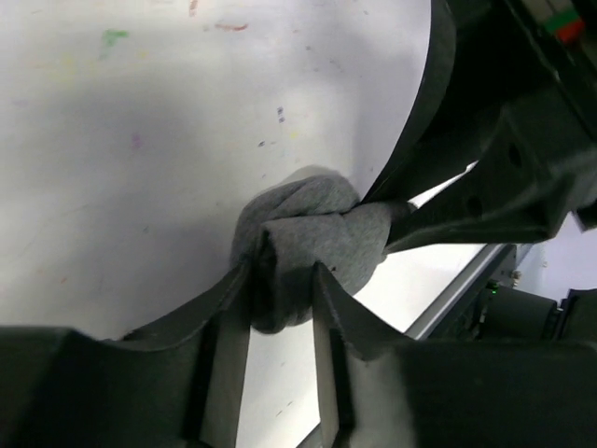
closest to cam between pixel (27, 126) and pixel (589, 147)? Use a full sentence.

Of pixel (27, 126) and pixel (589, 147), the lower depth value goes to pixel (589, 147).

How far back from the lens is pixel (412, 275)? Use a full sentence.

Measured from the camera, pixel (412, 275) is 0.271 meters away.

How much farther off is pixel (568, 331) than pixel (431, 65)? Use a full sentence.

Along the viewing axis, pixel (568, 331) lies beyond pixel (431, 65) by 0.180 meters.

Farther one, pixel (382, 147) or pixel (77, 245)? Use a full sentence.

Between pixel (382, 147) and pixel (77, 245), the more distant from the lens is pixel (382, 147).

